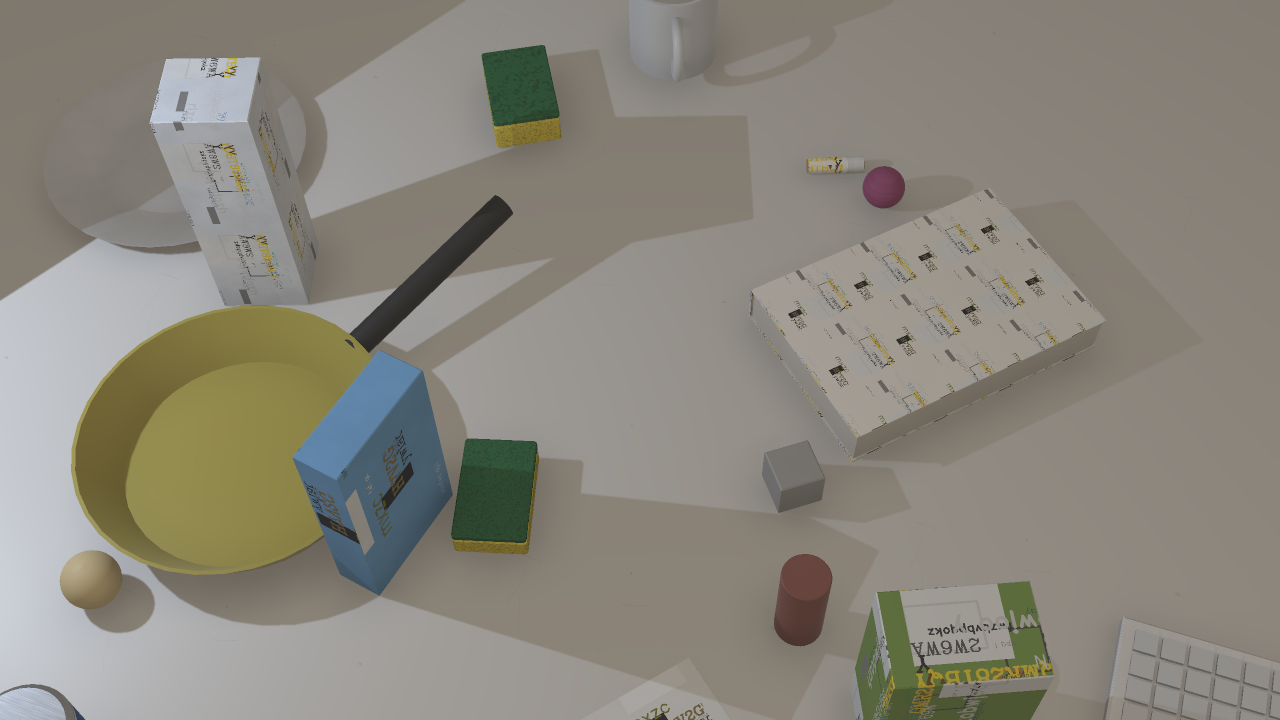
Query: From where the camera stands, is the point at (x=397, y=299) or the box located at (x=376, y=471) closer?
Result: The box located at (x=376, y=471)
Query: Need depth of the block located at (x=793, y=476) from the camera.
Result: About 108.0 cm
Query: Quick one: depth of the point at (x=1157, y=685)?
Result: About 100.5 cm
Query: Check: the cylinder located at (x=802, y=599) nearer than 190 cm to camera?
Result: Yes
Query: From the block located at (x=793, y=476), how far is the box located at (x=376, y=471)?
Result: About 31.0 cm
